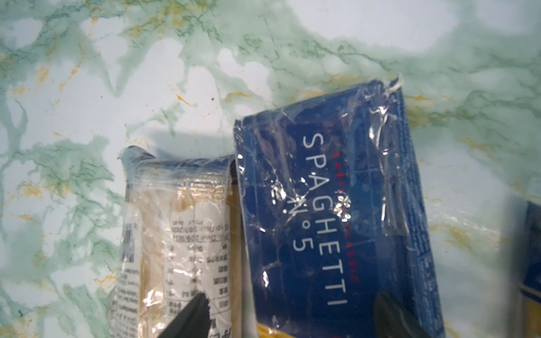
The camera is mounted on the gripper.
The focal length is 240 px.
In this picture, how far from the camera is the surface at (15, 131) in meters? No need to be exact. Digits only. Answer: 0.23
In this picture, how far from the camera is the surface at (462, 322) in meters? No need to be exact. Digits only. Answer: 0.10
In this picture, how far from the camera is the surface at (370, 334) in meters? No need to be exact. Digits only. Answer: 0.09
In this picture, how far from the camera is the surface at (264, 8) in meters? No need to be exact. Digits only. Answer: 0.14
In this picture, how far from the camera is the surface at (224, 270) in meters? No need to be exact. Digits only. Answer: 0.12
